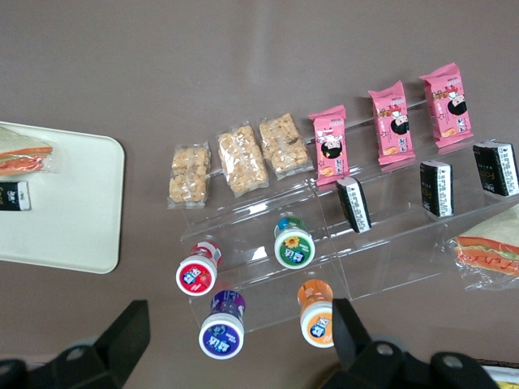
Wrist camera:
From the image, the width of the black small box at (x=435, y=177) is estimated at 4.3 centimeters.
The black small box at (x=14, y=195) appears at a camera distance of 55.9 centimeters.
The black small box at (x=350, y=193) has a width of 3.5 centimeters.
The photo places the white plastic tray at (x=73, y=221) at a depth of 59.3 centimeters.
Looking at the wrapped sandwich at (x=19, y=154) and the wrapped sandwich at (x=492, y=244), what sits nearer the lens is the wrapped sandwich at (x=492, y=244).
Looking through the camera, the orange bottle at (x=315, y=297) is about 42.5 centimeters away.
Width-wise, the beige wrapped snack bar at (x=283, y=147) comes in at 7.0 centimeters.
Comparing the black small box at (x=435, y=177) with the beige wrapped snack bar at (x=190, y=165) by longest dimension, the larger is the beige wrapped snack bar.
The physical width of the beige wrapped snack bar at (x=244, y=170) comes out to 7.2 centimeters.
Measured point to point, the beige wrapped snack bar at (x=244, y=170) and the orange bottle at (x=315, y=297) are 23.4 centimeters apart.
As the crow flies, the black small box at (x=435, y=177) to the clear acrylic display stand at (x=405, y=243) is 19.5 centimeters.
